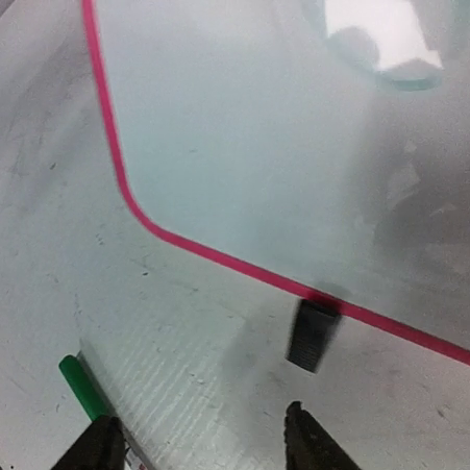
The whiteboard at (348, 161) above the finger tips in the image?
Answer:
yes
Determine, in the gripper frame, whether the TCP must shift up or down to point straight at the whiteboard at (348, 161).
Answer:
up
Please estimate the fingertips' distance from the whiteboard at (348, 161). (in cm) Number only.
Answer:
8.4
